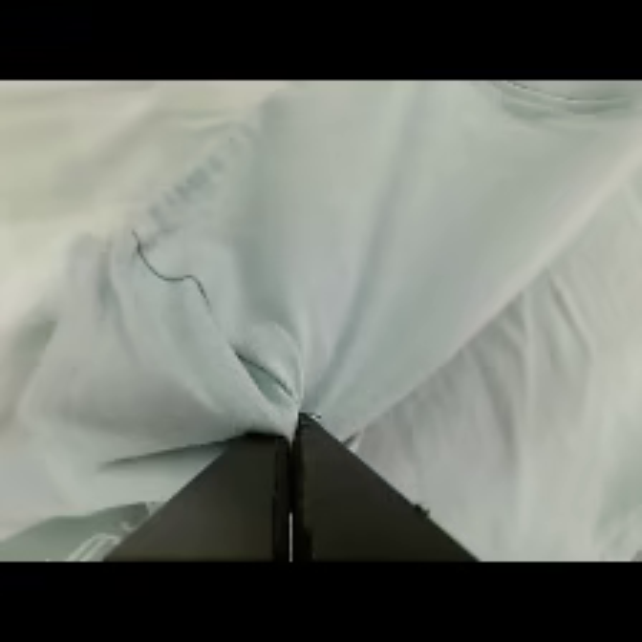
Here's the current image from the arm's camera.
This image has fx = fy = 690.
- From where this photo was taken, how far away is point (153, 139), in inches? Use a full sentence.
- Looking through the camera, point (153, 139) is about 12.5 in away.
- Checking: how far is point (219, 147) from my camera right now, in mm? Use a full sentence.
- The z-distance from the camera to point (219, 147) is 331 mm.
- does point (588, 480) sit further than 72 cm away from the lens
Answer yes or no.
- No
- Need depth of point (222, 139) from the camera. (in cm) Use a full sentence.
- Seen from the camera, point (222, 139) lies at a depth of 33.6 cm.
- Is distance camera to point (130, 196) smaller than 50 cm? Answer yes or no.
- Yes
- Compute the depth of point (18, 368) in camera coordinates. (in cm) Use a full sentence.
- From the lens, point (18, 368) is about 27.4 cm away.
